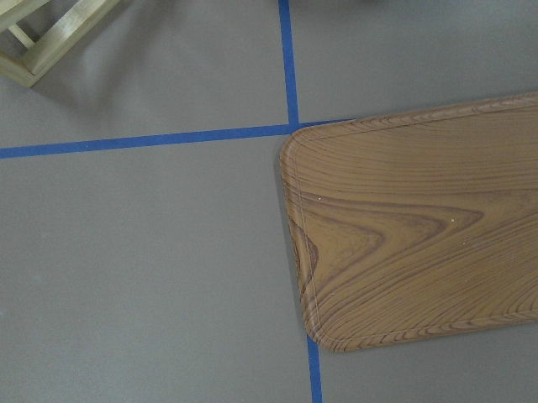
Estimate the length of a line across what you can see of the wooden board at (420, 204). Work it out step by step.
Physical size: about 21.1 cm
Endpoints: (406, 113), (440, 334)
Size in pixels = sqrt((440 - 406)^2 + (334 - 113)^2) = 224 px
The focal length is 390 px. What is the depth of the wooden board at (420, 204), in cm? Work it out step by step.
Depth = focal length * physical size / size in pixels = 390 * 21.1 / 224 = 36.7 cm
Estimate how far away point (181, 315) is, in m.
0.382
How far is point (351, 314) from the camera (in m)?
0.370
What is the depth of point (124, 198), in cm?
38.3
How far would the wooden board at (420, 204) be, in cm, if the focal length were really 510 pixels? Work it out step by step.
Depth = focal length * physical size / size in pixels = 510 * 21.1 / 224 = 48.0 cm
